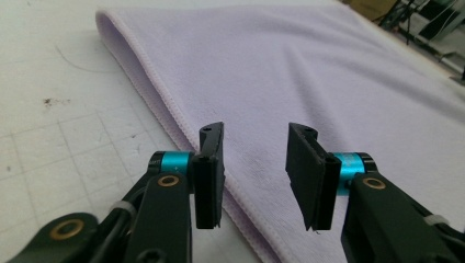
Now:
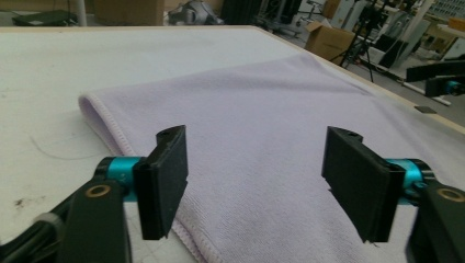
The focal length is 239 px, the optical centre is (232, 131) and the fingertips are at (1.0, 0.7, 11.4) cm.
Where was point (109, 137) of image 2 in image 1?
[132, 63]
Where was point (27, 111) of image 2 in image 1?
[51, 21]
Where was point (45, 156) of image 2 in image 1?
[70, 65]
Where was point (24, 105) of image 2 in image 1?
[48, 16]
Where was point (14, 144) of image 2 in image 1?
[41, 50]
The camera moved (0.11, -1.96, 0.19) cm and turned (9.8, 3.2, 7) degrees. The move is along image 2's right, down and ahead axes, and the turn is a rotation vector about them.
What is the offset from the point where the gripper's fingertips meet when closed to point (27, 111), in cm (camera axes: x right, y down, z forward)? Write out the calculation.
Same point in image 1: (51, 21)
Lens distortion: small
Without the rotation = (51, 21) rotated by (-9.8, -3.2, -7) degrees = (30, 86)
Shift in y = 86 - 111 = -25 px
Pixels from centre = 86 - 131 = -45 px
Depth = (focal length * move down - pixels from centre * move ahead) / shift = (239 * (-1.96) - (-45) * 0.19) / (-25) = (-468.44 - (-8.55)) / (-25) = -459.89 / (-25) = 18.4 cm
Right of the camera ~ -16.0 cm
Down from the camera ~ -1.6 cm
From the fingertips = (right, down, depth) - fingertips = (-16.0, -1.6, 18.4) - (1.0, 0.7, 11.4) = (-17.0, -2.3, 7.0) cm
Would closing now pinch that exact spot? no
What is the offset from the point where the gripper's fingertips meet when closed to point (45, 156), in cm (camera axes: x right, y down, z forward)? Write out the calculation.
Same point in image 1: (70, 65)
Lens distortion: small
Without the rotation = (70, 65) rotated by (-9.8, -3.2, -7) degrees = (50, 127)
Shift in y = 127 - 156 = -29 px
Pixels from centre = 127 - 131 = -4 px
Depth = (focal length * move down - pixels from centre * move ahead) / shift = (239 * (-1.96) - (-4) * 0.19) / (-29) = (-468.44 - (-0.76)) / (-29) = -467.68 / (-29) = 16.1 cm
Right of the camera ~ -12.8 cm
Down from the camera ~ 1.7 cm
From the fingertips = (right, down, depth) - fingertips = (-12.8, 1.7, 16.1) - (1.0, 0.7, 11.4) = (-13.8, 1.0, 4.7) cm
Would closing now pinch that exact spot? no
